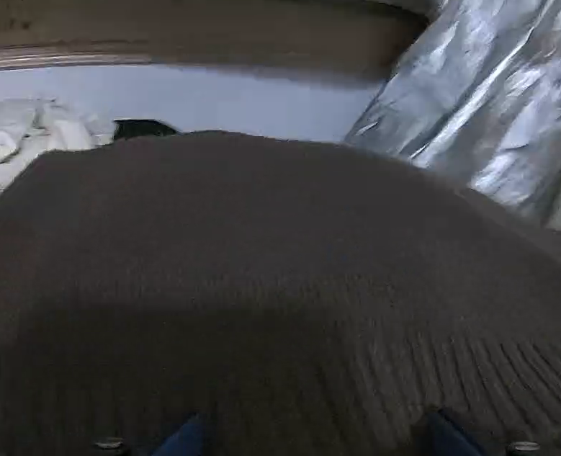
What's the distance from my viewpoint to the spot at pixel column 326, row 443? Looks like 0.116 m.
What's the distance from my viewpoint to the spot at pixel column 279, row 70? Looks like 0.829 m.
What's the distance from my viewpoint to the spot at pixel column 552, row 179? Looks like 0.823 m.
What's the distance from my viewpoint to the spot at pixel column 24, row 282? Looks like 0.163 m.
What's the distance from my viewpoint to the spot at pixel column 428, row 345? Looks like 0.145 m.
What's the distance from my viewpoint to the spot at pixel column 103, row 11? Looks like 0.691 m.
